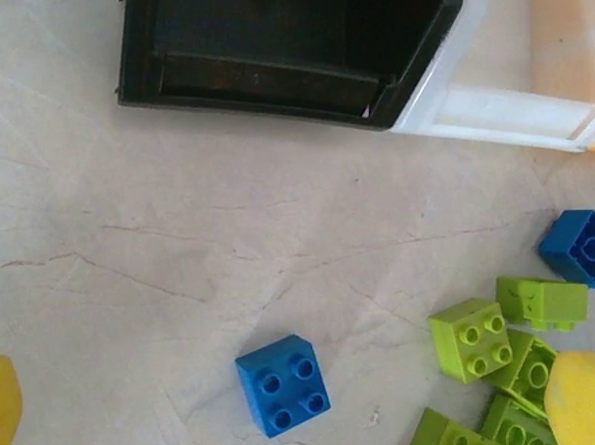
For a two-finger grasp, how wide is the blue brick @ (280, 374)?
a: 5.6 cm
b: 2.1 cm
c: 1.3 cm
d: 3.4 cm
d
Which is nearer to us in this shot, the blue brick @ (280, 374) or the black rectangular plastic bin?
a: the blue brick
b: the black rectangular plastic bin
a
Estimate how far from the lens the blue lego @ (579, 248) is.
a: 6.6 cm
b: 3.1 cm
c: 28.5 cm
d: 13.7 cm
c
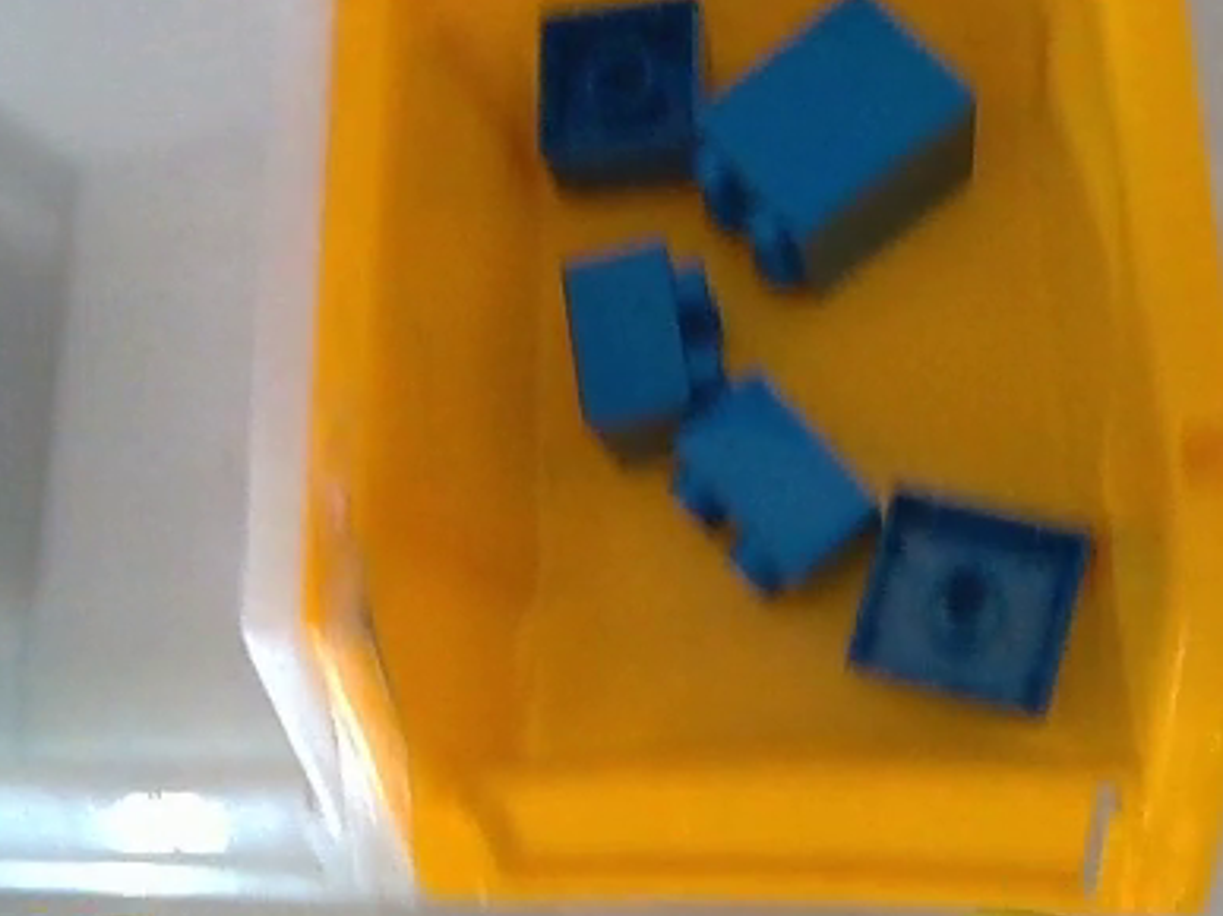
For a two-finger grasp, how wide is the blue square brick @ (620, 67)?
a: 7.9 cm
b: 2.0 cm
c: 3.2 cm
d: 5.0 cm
c
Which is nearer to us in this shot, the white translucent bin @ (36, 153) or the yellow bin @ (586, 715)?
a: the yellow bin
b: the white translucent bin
a
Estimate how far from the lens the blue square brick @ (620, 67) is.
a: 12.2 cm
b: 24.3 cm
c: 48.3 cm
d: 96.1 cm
b
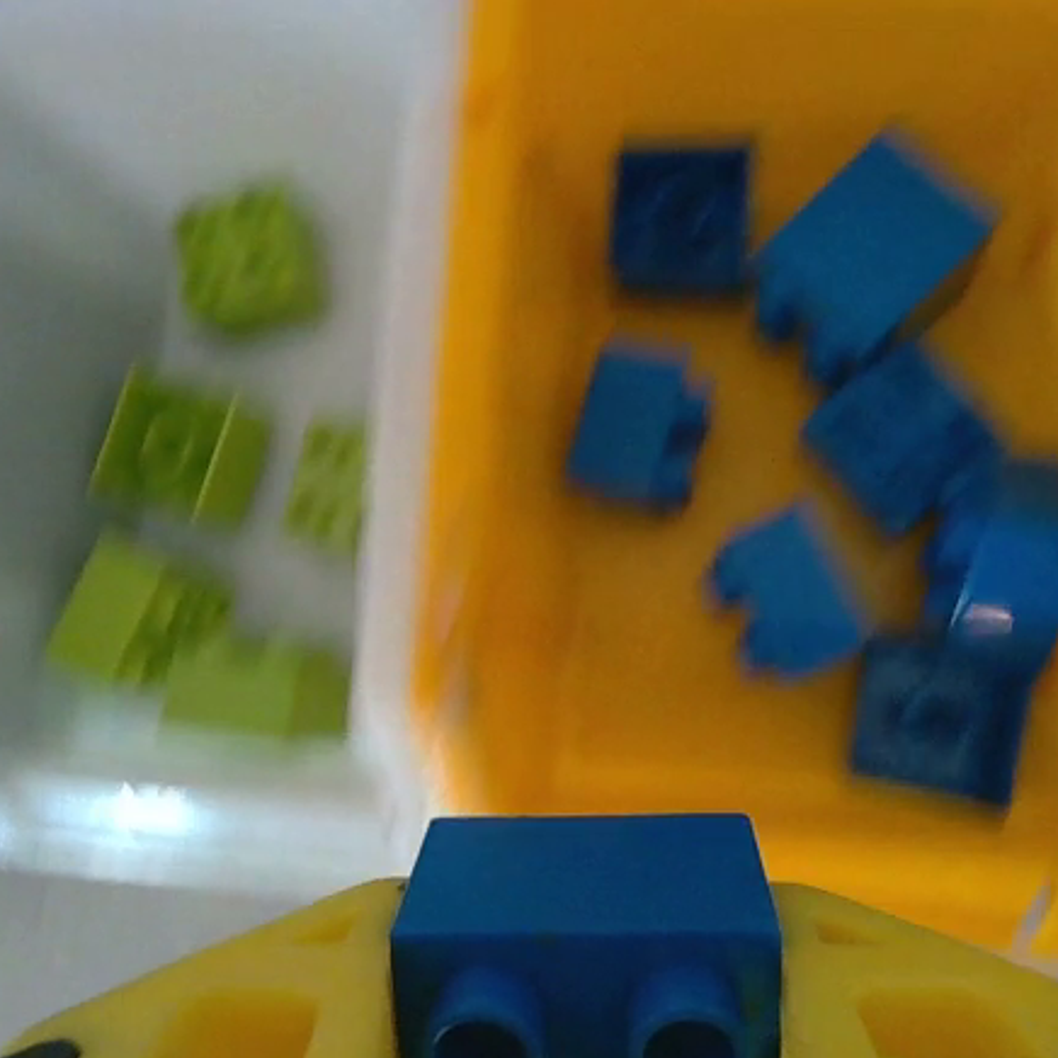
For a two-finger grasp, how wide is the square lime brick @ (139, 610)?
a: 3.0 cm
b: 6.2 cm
a
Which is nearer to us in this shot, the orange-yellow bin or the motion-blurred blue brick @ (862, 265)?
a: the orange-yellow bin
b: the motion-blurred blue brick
b
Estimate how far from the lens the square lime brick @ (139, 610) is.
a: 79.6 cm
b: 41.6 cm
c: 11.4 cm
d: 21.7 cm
d
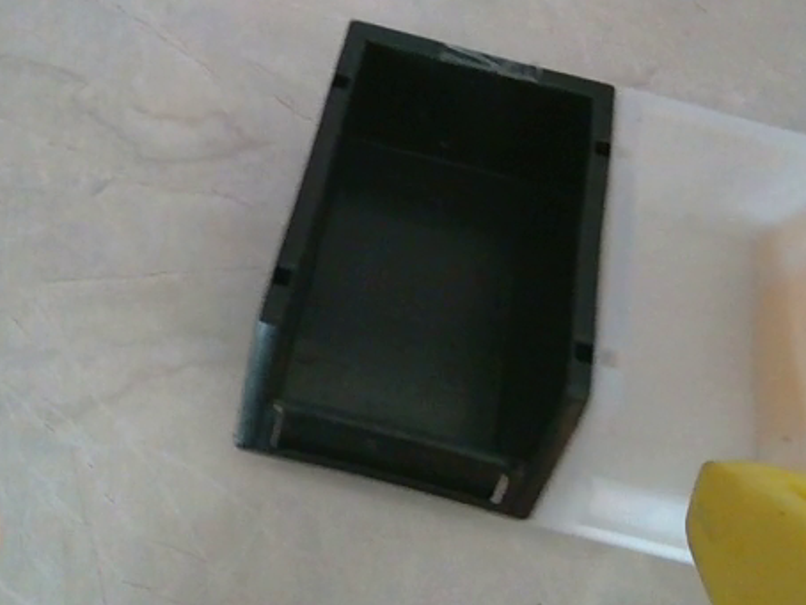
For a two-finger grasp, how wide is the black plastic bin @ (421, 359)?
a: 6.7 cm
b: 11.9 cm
b
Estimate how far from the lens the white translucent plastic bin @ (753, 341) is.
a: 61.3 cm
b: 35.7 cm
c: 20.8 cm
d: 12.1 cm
b
